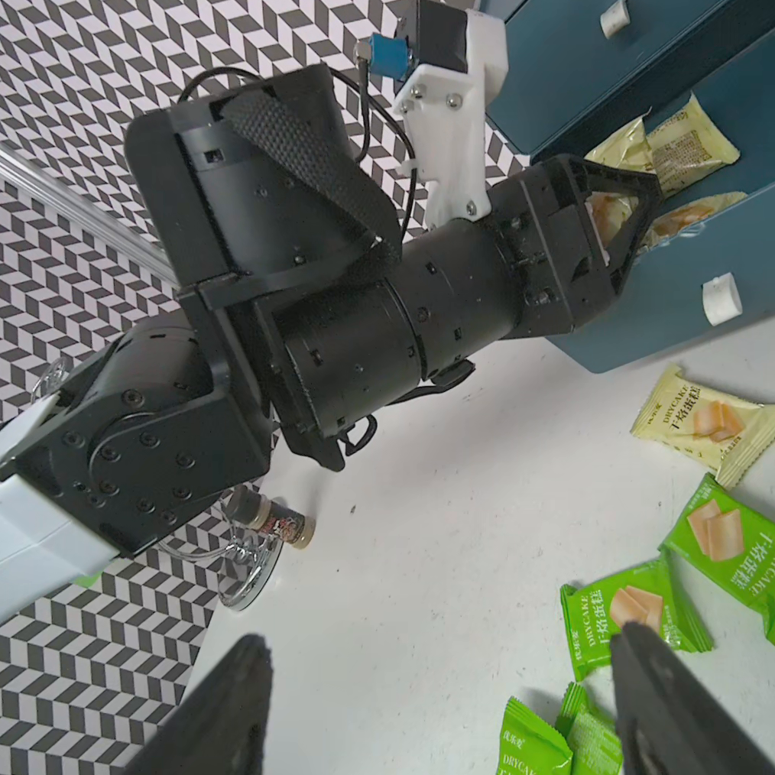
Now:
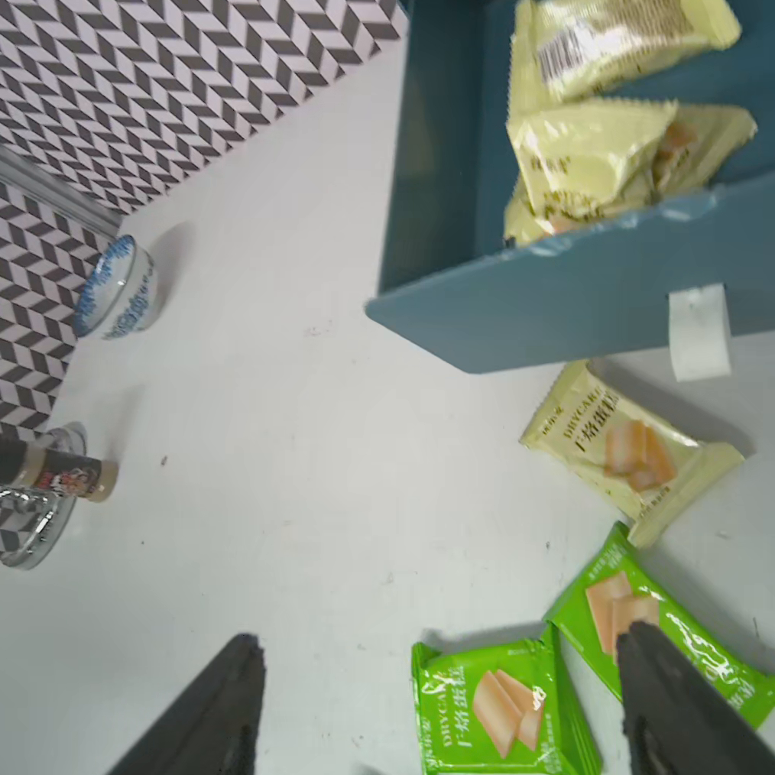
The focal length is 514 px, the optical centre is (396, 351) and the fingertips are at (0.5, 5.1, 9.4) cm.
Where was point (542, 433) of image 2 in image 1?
[647, 424]
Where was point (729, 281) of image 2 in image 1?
[736, 270]
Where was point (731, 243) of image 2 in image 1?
[732, 247]
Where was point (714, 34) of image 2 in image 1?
[724, 157]
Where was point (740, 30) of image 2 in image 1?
[739, 152]
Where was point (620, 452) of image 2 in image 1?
[704, 423]
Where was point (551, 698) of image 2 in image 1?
[668, 595]
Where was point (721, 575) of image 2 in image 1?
out of view
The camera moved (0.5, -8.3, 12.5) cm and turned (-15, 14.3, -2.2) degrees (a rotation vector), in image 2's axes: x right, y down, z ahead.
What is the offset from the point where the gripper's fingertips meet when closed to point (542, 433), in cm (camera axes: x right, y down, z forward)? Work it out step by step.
Match in image 1: (647, 424)
Lens distortion: small
With the camera's turn undone = (647, 424) rotated by (15, -14.3, 2.2) degrees = (501, 294)
Disparity in y = 294 - 433 = -139 px
Pixels from centre = 294 - 351 = -57 px
Depth = (focal length × move down - pixels from centre × move ahead) / disparity = (514 × (-8.3) - (-57) × 12.5) / (-139) = (-4266.2 - (-712.5)) / (-139) = -3553.7 / (-139) = 25.6 cm
Right of the camera ≈ 7.2 cm
Down from the camera ≈ 3.8 cm
Offset = (right, down, depth) - fingertips = (7.2, 3.8, 25.6) - (0.5, 5.1, 9.4) = (6.7, -1.3, 16.2) cm
Would the fingertips close on that exact spot? no
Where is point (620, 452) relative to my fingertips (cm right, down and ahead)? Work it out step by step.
Match in image 1: (704, 423)
Lens distortion: small
With the camera's turn undone = (704, 423) rotated by (15, -14.3, 2.2) degrees = (548, 295)
Disparity in y = 295 - 452 = -157 px
Pixels from centre = 295 - 351 = -56 px
Depth = (focal length × move down - pixels from centre × move ahead) / disparity = (514 × (-8.3) - (-56) × 12.5) / (-157) = (-4266.2 - (-700)) / (-157) = -3566.2 / (-157) = 22.7 cm
Right of the camera ≈ 9.8 cm
Down from the camera ≈ 4.1 cm
Offset = (right, down, depth) - fingertips = (9.8, 4.1, 22.7) - (0.5, 5.1, 9.4) = (9.3, -1.0, 13.3) cm
Would the fingertips close on that exact spot? no
